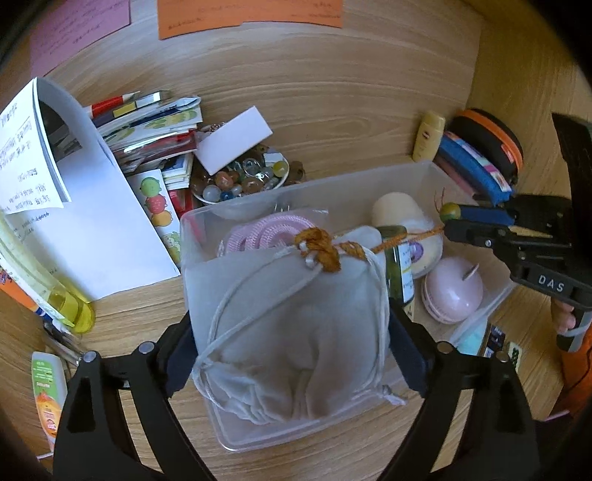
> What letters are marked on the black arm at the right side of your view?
The black arm is marked with the letters "DMG".
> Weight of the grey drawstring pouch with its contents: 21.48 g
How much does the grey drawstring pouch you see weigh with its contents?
The grey drawstring pouch weighs 21.48 g with its contents.
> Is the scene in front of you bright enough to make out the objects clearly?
Yes, the scene is lit well enough to make out the objects clearly.
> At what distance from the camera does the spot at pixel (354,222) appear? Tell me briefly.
Roughly 23.9 cm.
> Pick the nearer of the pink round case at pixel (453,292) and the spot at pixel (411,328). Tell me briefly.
Going with the spot at pixel (411,328).
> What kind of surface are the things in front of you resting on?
A light wooden surface
